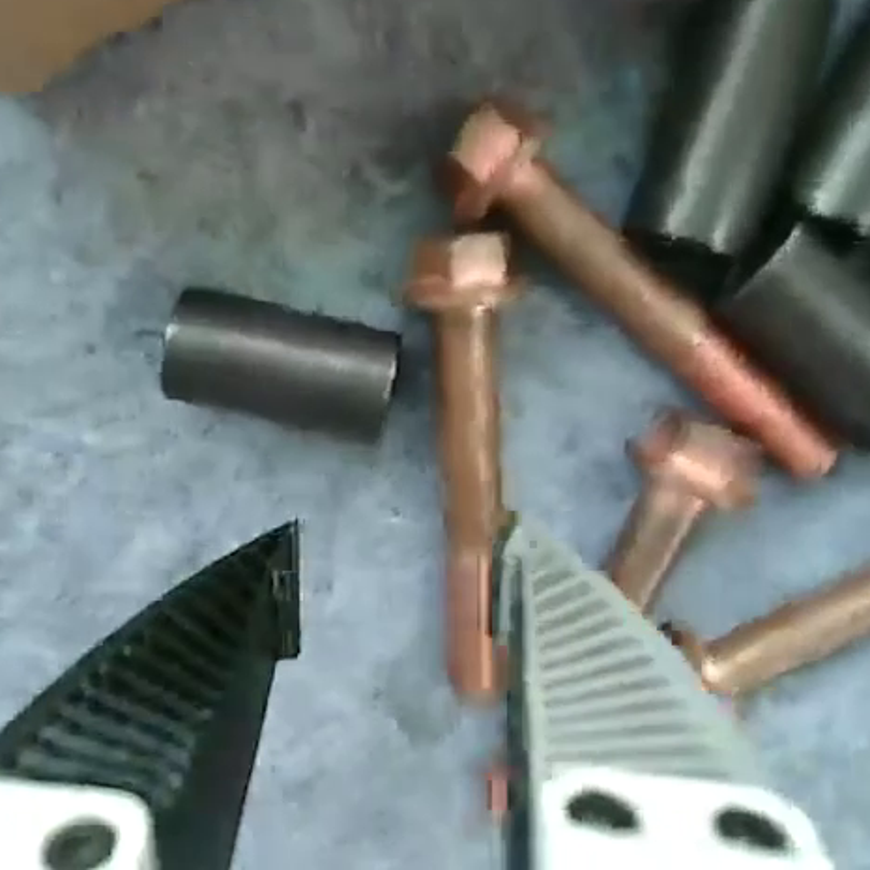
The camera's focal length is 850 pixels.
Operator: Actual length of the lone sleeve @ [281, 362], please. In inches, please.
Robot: 1.3 in.
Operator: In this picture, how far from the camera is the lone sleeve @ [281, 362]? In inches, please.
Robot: That's 4.6 in.
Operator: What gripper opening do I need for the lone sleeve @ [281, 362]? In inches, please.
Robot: Just about 0.6 in.
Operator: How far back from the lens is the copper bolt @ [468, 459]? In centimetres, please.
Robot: Its depth is about 12.5 cm.
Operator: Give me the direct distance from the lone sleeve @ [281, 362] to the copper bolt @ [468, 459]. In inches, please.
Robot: Roughly 1.2 in.
